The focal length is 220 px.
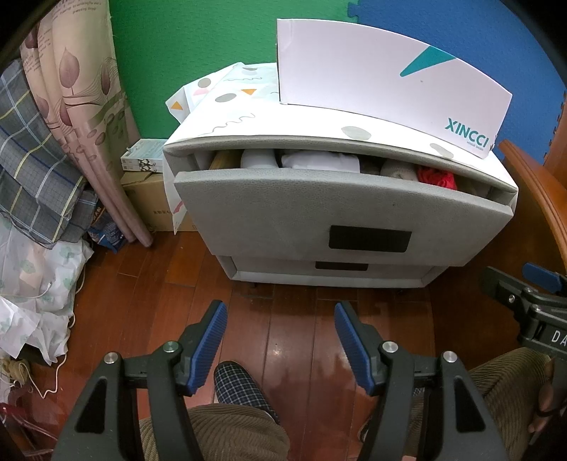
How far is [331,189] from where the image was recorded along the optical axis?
19.4 cm

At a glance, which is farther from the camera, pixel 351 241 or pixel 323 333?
pixel 323 333

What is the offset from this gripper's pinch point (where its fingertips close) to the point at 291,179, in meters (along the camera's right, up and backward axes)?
(0.011, 0.093, -0.060)

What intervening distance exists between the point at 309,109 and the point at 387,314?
534 millimetres

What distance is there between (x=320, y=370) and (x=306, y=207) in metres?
0.429

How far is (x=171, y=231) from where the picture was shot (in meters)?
0.699

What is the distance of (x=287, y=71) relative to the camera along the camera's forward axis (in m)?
0.189

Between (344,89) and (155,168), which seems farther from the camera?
(155,168)

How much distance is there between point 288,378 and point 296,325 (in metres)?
0.139

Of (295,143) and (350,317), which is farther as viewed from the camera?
(295,143)

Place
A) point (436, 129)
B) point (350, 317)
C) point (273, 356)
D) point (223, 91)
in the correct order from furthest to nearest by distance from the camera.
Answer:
point (273, 356), point (223, 91), point (436, 129), point (350, 317)

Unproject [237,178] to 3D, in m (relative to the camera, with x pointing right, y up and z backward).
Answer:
(-0.040, 0.061, -0.196)

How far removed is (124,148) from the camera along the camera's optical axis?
0.504 m

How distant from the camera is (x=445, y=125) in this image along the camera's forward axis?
0.175 meters

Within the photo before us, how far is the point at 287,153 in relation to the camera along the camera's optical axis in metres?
0.247

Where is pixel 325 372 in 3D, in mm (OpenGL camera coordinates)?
(111, -315, -458)

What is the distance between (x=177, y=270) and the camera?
621 mm

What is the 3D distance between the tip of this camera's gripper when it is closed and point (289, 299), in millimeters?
450

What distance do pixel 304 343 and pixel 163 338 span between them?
0.388 m

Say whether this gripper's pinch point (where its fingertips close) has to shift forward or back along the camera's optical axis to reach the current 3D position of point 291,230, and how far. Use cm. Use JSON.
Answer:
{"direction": "forward", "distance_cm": 12.1}

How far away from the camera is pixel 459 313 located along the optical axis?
41.3 centimetres

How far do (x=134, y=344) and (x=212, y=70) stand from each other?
809 mm

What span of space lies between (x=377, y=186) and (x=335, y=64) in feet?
0.469

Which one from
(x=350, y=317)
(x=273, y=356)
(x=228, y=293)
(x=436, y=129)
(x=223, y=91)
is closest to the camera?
(x=350, y=317)

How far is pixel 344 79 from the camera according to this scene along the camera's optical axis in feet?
0.594

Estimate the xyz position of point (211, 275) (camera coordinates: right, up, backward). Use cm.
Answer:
(-20.1, -9.3, -61.1)

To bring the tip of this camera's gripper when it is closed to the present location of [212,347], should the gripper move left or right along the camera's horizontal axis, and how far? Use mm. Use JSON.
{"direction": "left", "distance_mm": 31}
